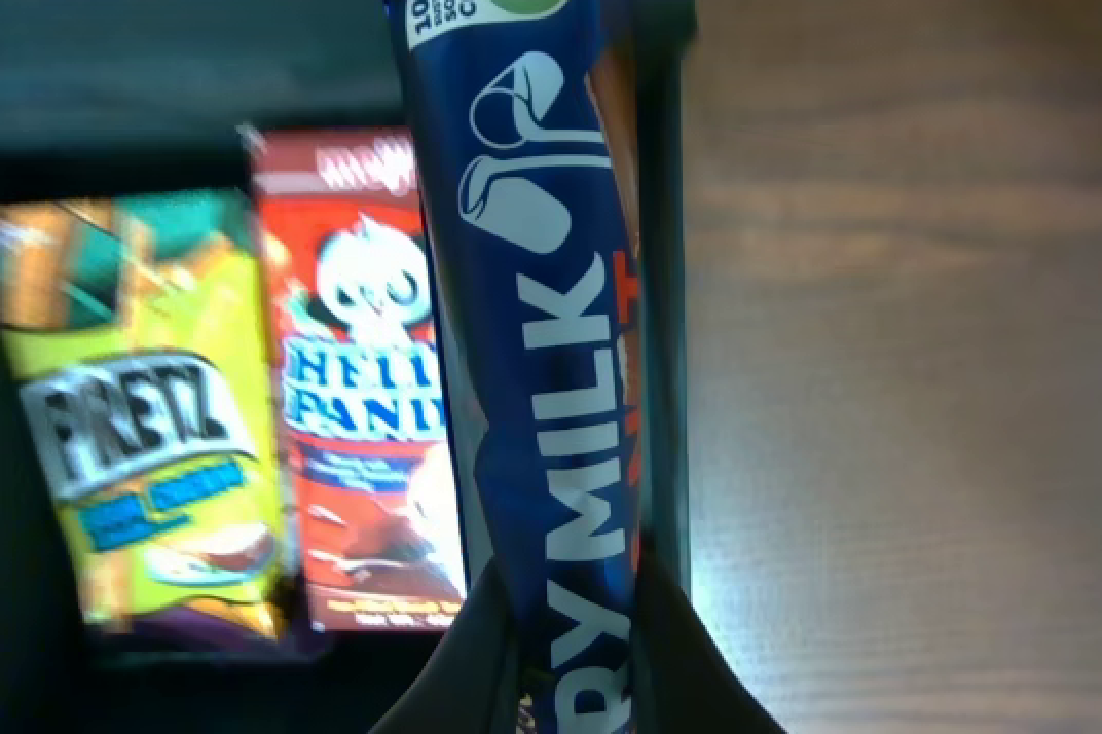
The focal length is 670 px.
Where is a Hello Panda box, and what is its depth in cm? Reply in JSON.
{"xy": [362, 426], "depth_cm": 17.6}
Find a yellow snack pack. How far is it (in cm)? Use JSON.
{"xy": [122, 274], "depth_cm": 18.3}
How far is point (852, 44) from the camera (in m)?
0.20
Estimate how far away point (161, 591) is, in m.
0.20
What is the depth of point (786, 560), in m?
0.23
